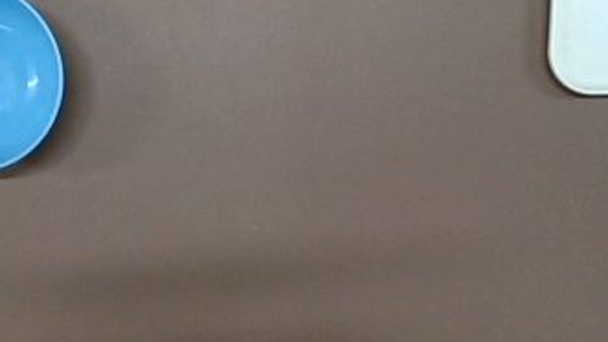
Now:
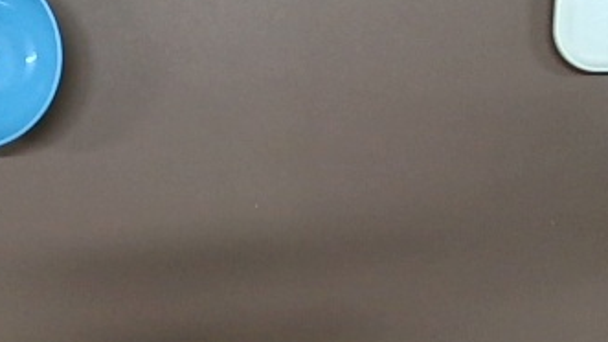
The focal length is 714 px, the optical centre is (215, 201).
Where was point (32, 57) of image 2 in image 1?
[33, 81]
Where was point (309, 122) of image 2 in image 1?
[308, 144]
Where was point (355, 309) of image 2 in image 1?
[354, 330]
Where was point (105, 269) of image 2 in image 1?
[105, 290]
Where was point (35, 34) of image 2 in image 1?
[37, 57]
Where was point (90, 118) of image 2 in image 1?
[91, 141]
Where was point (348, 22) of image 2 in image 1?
[346, 46]
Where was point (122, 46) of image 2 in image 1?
[122, 70]
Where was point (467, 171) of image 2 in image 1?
[465, 193]
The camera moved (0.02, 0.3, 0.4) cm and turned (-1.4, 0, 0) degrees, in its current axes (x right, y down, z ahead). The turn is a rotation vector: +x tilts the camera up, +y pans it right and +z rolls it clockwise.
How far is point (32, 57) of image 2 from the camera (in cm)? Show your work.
Match in image 1: (33, 81)
Lens distortion: small
With the camera's turn undone = (33, 81) rotated by (1.4, 0, 0) degrees = (32, 63)
Shift in y = 63 - 57 = 6 px, too small to triangulate
Depth by eye ≈ 52.6 cm
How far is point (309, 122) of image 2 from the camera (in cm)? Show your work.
Match in image 1: (308, 144)
Lens distortion: small
With the camera's turn undone = (308, 144) rotated by (1.4, 0, 0) degrees = (308, 126)
Shift in y = 126 - 122 = 4 px, too small to triangulate
Depth by eye ≈ 54.3 cm
